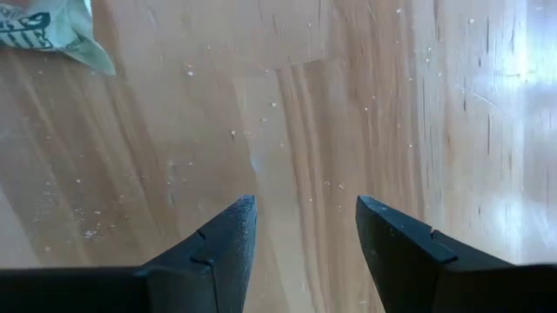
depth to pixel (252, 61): 10.6 centimeters
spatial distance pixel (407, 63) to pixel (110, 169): 12.6 centimeters
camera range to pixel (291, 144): 11.6 centimeters
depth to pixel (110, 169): 10.4 centimeters
